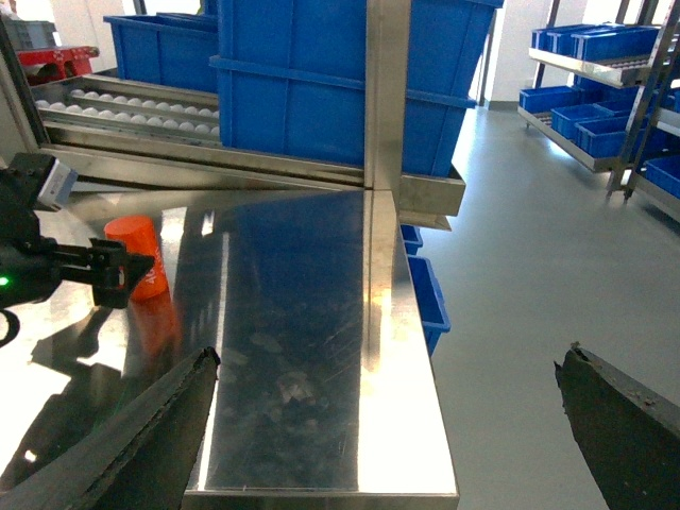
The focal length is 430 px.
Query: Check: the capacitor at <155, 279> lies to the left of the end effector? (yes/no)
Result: Yes
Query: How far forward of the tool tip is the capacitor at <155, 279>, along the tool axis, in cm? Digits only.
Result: 31.5
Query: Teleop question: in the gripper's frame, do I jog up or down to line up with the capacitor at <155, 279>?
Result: down
